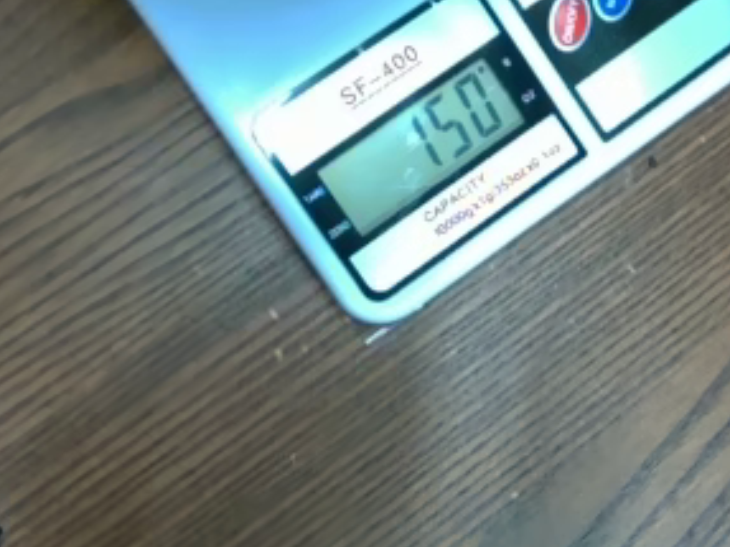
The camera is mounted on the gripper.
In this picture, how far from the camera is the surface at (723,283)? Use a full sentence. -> The depth of the surface at (723,283) is 0.227 metres.
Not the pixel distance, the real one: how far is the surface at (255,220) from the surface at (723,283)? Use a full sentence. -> Going straight from the surface at (255,220) to the surface at (723,283) covers 0.131 metres.
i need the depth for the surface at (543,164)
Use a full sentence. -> The surface at (543,164) appears at a camera distance of 0.210 metres.
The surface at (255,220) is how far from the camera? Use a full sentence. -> The distance from the camera to the surface at (255,220) comes out to 0.222 metres.
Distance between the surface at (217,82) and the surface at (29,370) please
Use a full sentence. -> The actual distance between the surface at (217,82) and the surface at (29,370) is close to 0.089 metres.
